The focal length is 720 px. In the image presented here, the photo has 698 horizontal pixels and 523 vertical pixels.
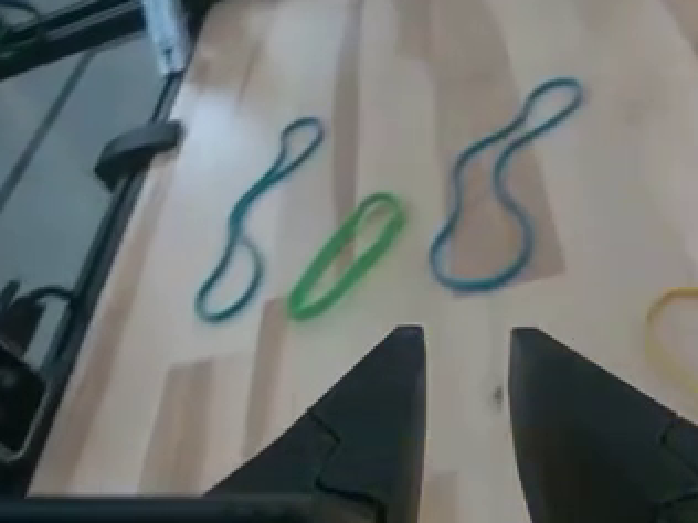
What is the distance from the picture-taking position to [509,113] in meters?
0.359

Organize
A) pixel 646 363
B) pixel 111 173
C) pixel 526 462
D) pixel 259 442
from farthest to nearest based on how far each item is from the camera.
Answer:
1. pixel 111 173
2. pixel 259 442
3. pixel 646 363
4. pixel 526 462

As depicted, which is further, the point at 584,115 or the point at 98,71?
the point at 98,71

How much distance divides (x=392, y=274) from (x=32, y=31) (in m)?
0.529

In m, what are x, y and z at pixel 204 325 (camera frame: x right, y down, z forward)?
(-0.065, 0.029, 0.335)

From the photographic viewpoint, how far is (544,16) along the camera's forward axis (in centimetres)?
41.0

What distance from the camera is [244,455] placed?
0.908 ft

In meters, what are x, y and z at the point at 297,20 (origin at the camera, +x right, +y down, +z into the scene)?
(-0.038, -0.181, 0.534)

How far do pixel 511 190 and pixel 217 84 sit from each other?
0.266 m

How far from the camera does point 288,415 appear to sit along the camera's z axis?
0.282 metres

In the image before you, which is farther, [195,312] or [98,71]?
[98,71]

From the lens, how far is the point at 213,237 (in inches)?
15.02

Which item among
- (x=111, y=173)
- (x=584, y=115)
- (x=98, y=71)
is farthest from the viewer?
(x=98, y=71)

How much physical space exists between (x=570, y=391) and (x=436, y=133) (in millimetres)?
302

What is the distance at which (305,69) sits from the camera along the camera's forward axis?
1.560ft

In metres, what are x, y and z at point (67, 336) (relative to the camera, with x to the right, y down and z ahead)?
(-0.139, 0.037, 0.370)

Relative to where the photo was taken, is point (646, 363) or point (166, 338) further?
point (166, 338)

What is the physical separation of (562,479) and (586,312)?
0.191m

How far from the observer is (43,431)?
1.054 ft

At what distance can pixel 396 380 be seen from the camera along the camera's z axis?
3.36 inches

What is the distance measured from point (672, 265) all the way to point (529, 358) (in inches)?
7.62

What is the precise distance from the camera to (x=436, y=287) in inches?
11.72

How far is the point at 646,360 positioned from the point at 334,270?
143mm
